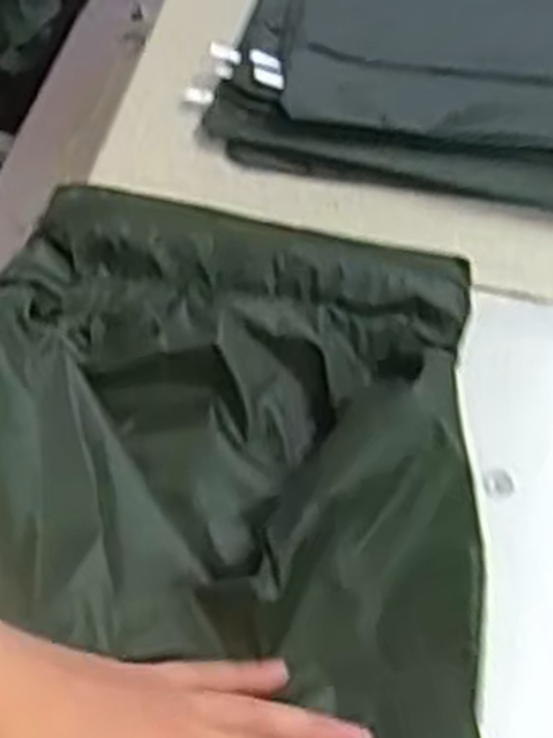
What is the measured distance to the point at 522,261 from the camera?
625 millimetres

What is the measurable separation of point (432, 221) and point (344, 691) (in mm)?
286

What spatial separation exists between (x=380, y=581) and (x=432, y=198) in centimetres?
26.5

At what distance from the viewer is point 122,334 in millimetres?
529

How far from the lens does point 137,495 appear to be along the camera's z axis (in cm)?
48.4

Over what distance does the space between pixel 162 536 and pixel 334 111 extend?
289mm

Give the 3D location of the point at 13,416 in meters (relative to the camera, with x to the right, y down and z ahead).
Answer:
(-0.106, 0.019, 0.460)

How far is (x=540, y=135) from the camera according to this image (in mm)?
655

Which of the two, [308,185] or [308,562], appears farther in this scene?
[308,185]

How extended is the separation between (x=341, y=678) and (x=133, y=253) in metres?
0.227

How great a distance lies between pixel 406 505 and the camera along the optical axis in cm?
46.4

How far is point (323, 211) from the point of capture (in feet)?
2.108

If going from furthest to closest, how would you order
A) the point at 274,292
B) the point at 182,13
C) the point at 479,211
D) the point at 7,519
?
the point at 182,13
the point at 479,211
the point at 274,292
the point at 7,519

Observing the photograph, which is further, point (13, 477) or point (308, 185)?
point (308, 185)

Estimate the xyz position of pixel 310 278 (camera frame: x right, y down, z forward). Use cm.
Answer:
(1.6, -4.4, 54.4)

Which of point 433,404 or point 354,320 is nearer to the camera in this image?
point 433,404

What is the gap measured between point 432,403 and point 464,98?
10.70 inches

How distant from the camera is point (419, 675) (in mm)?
444

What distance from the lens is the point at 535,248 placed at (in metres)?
0.631

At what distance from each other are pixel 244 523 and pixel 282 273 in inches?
4.89

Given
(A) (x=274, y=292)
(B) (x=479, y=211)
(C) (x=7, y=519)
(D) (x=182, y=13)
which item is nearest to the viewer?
(C) (x=7, y=519)

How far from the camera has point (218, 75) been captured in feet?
2.215

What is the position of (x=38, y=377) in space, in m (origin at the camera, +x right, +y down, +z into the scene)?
(-0.101, 0.003, 0.479)
